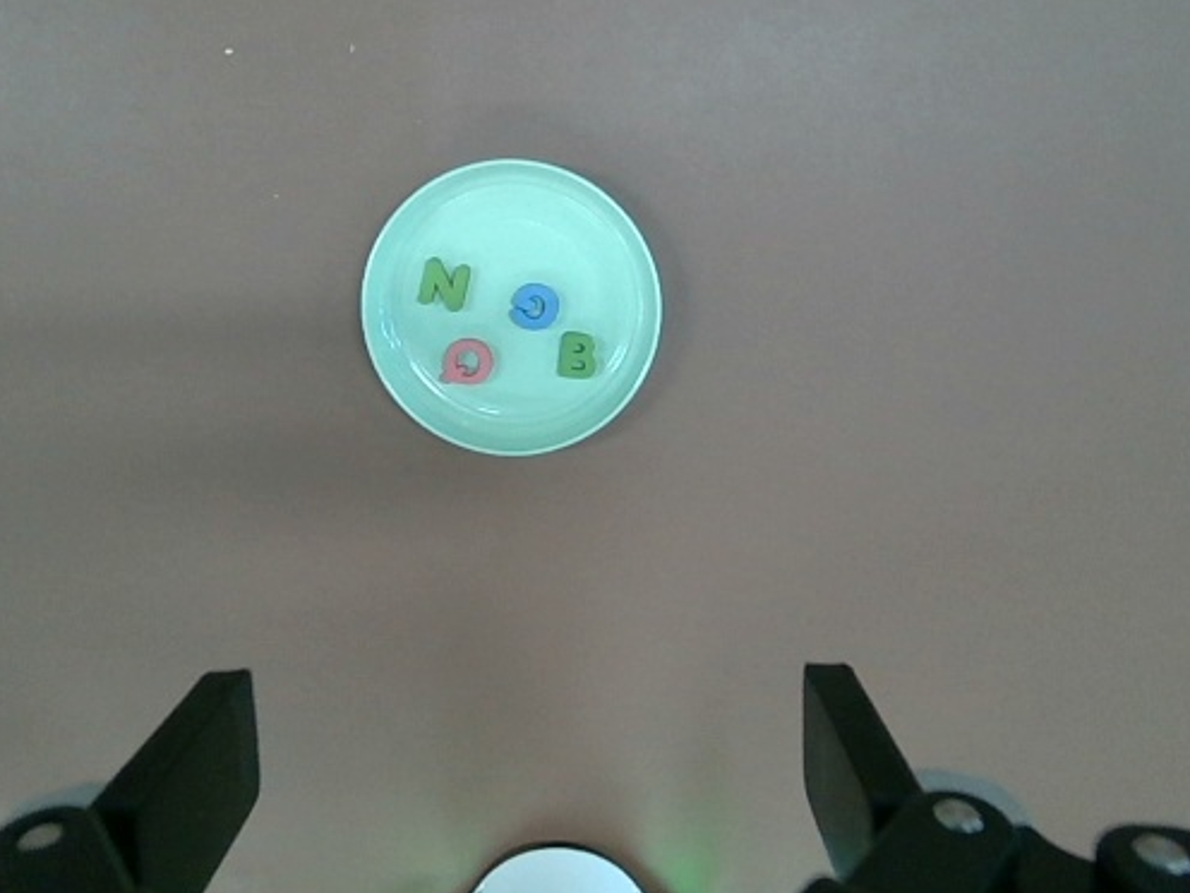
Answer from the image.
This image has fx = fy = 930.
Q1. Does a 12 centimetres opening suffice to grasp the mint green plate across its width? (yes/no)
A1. no

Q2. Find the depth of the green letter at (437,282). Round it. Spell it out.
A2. sixty-three centimetres

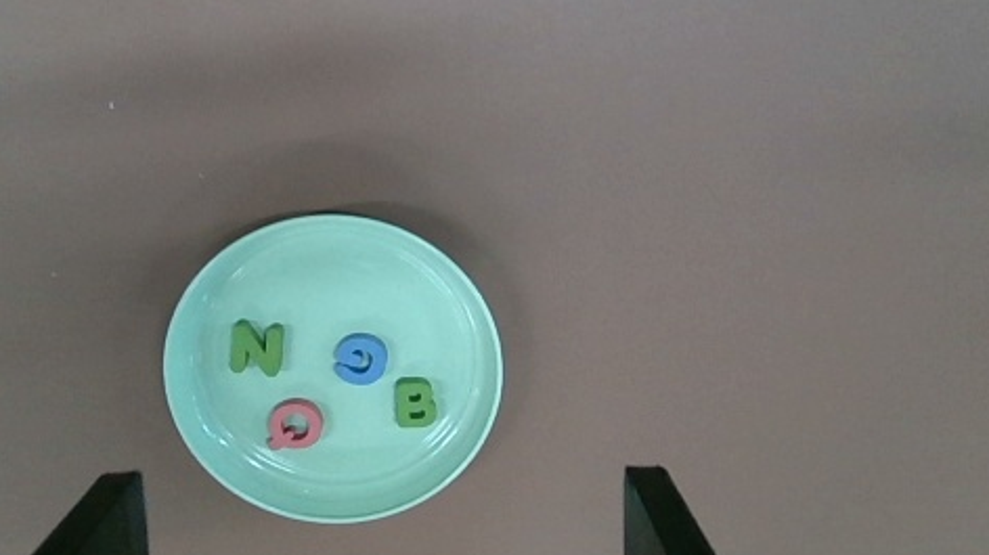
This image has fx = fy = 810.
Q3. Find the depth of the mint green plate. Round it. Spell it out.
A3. forty-eight centimetres

